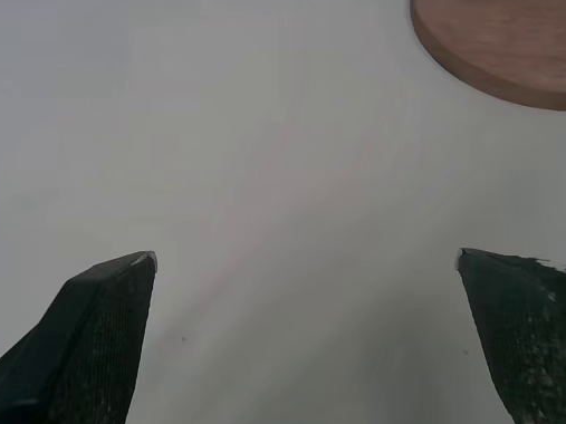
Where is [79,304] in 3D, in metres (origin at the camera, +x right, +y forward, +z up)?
(-0.032, 0.068, -0.015)

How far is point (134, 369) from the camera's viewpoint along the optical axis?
86 millimetres

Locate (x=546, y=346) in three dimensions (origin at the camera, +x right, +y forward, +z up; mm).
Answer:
(42, 70, -22)

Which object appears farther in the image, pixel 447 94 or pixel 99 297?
pixel 447 94

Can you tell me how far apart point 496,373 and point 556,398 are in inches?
0.70

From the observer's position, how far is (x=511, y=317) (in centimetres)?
8.1

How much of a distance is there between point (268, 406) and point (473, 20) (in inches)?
7.54

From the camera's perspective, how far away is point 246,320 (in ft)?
0.502

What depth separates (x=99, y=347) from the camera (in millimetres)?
69

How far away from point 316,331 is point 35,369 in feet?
0.338

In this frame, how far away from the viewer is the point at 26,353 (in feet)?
0.197

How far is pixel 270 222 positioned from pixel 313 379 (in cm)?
6.1

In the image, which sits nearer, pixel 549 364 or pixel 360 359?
pixel 549 364

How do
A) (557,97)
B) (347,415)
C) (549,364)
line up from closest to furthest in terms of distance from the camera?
1. (549,364)
2. (347,415)
3. (557,97)

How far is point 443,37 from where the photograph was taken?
20.5 cm

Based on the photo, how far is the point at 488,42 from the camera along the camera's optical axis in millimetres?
201

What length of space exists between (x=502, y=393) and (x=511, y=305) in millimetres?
18

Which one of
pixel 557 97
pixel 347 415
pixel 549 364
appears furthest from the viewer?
pixel 557 97

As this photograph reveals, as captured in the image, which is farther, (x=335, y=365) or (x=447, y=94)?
(x=447, y=94)

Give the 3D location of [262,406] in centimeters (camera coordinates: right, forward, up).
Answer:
(-0.6, 13.5, -6.1)

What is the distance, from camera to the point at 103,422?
6.9 centimetres

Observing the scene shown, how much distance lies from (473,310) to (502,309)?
0.013 meters

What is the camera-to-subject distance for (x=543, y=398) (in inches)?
2.79
